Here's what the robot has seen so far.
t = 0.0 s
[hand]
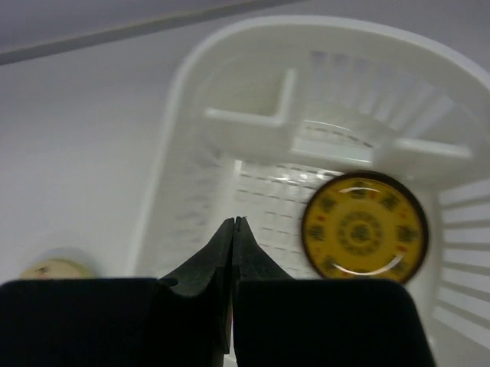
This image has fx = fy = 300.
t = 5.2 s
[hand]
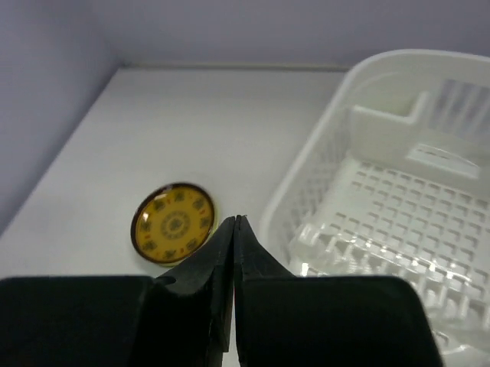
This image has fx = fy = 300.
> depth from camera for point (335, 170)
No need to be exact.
507 millimeters.
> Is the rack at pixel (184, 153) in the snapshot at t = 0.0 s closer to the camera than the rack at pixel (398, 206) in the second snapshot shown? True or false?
True.
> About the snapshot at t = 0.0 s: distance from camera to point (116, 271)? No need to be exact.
437 millimeters.
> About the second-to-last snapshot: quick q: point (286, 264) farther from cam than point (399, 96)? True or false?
True.
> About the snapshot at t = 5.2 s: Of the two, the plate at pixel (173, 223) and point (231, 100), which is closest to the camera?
The plate at pixel (173, 223).
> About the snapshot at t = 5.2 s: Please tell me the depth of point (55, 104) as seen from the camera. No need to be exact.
713 millimeters.
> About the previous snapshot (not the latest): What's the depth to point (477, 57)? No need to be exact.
392 millimeters.
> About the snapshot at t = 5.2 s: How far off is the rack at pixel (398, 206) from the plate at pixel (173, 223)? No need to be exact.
360 millimeters.
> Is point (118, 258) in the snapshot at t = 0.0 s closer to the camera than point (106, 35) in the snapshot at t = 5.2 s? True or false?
True.
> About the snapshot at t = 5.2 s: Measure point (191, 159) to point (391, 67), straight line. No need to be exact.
377 millimeters.
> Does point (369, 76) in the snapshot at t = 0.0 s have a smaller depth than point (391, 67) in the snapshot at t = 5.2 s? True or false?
True.
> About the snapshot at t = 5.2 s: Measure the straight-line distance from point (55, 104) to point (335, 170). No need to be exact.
660 millimeters.
